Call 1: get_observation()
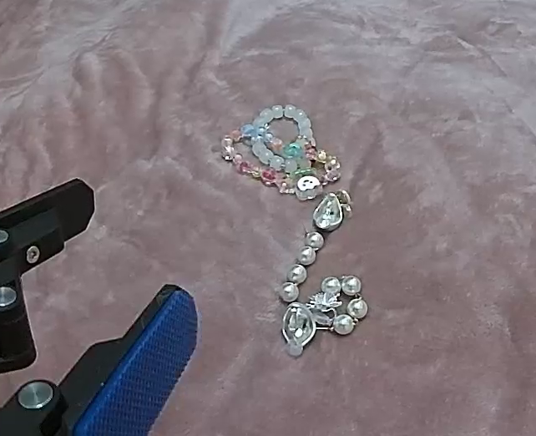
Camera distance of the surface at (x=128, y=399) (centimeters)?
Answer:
8.8 cm.
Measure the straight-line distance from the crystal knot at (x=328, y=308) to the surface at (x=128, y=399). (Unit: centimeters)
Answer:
21.2 cm.
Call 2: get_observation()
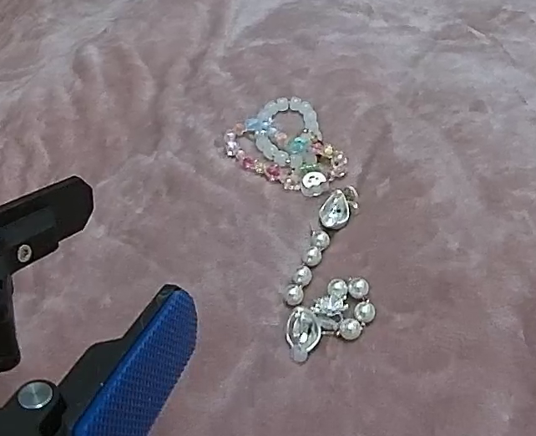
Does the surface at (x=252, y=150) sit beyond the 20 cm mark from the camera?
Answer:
Yes.
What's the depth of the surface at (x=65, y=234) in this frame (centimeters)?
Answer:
16.0 cm.
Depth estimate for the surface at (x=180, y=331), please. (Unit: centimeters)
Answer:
11.2 cm.
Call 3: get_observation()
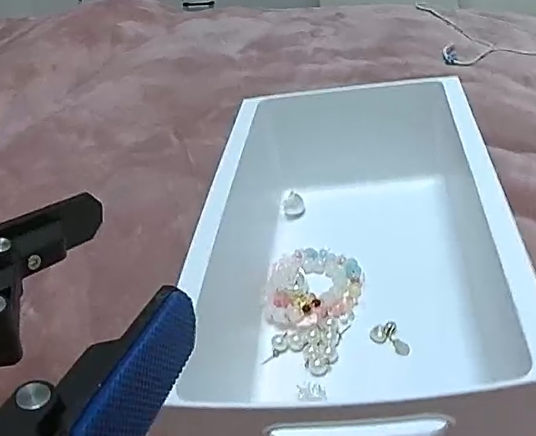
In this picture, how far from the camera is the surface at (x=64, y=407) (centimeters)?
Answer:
8.3 cm.
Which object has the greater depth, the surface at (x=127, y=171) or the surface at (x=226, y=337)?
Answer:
The surface at (x=127, y=171).
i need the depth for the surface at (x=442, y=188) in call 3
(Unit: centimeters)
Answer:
43.7 cm.
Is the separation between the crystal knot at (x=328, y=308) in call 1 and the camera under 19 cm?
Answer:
No.
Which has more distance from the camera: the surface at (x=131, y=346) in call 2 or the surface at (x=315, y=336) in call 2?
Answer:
The surface at (x=315, y=336) in call 2.
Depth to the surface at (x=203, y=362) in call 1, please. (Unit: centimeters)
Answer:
27.2 cm.
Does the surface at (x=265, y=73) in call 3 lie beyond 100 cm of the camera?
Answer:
No.
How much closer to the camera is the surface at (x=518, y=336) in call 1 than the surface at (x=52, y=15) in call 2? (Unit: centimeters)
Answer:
39.7 cm.
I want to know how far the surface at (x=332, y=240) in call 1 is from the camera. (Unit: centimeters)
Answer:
32.8 cm.
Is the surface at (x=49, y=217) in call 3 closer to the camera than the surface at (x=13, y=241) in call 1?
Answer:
No.
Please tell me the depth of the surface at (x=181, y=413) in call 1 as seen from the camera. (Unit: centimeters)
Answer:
25.3 cm.
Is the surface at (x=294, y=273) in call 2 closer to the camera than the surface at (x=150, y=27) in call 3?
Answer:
Yes.
